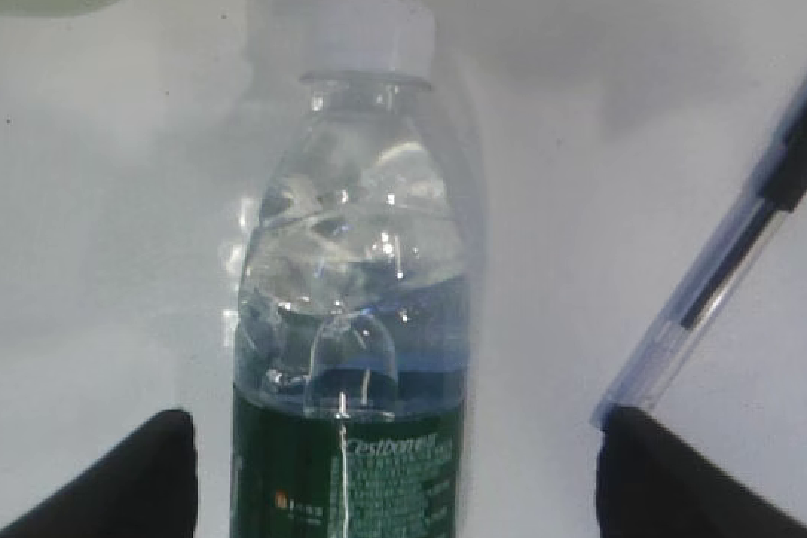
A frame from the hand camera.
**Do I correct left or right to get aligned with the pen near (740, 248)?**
right

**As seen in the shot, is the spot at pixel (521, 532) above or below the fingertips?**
below

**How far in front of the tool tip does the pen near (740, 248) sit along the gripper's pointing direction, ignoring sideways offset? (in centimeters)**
10.2cm

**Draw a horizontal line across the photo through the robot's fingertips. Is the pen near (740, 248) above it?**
yes

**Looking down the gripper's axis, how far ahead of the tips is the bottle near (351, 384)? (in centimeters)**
4.1cm

